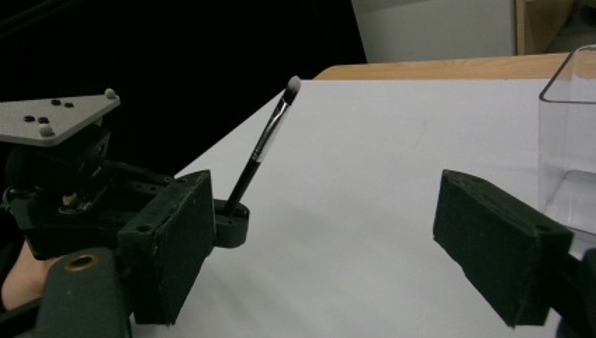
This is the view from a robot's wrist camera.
- What's the distance from my viewpoint to point (x=482, y=47) (m)?
- 1.344 metres.
- What's the camera depth reading for point (x=519, y=182) (m)?
- 0.247 metres.
- Okay, how far behind point (x=65, y=189) does point (x=522, y=140) sit (m)?
- 0.104 metres.
- What's farther from the viewpoint: point (x=530, y=37) or point (x=333, y=311)?
- Point (x=530, y=37).
- Depth estimate for point (x=288, y=266), please. [m]
- 0.280 metres.
